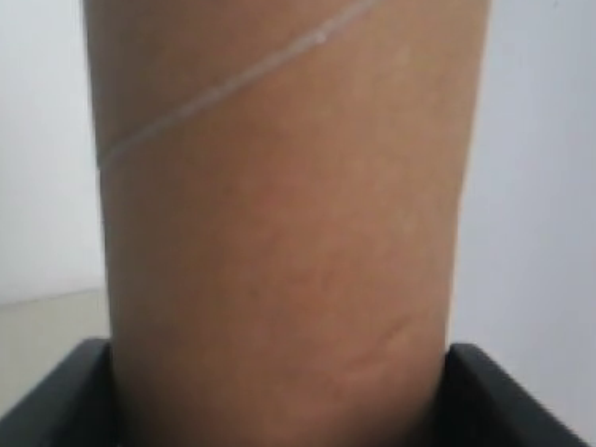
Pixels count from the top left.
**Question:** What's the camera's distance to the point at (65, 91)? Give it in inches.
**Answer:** That's 25.4 in.

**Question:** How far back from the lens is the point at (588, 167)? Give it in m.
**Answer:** I'd say 0.413 m.

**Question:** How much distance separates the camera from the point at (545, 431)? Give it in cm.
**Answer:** Around 9.3 cm.

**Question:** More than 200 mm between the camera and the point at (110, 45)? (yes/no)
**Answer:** no

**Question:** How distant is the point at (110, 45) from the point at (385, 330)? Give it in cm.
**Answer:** Around 4.6 cm, point to point.

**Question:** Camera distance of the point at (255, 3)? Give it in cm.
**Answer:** It's 7.6 cm away.

